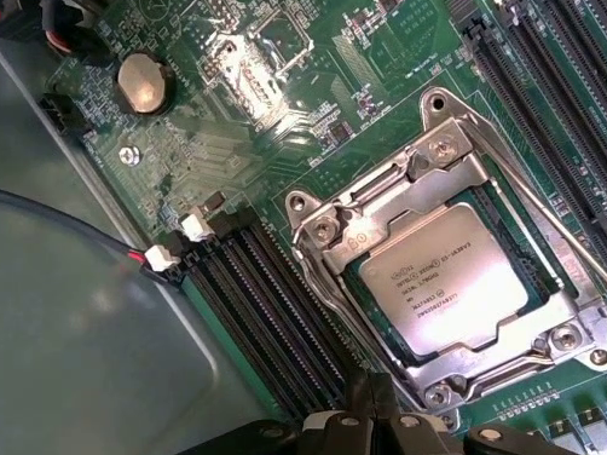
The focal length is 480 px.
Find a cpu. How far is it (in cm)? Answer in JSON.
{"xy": [451, 281], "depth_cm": 15.1}
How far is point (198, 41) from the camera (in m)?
0.162
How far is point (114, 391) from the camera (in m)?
0.148
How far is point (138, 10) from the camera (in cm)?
16.6
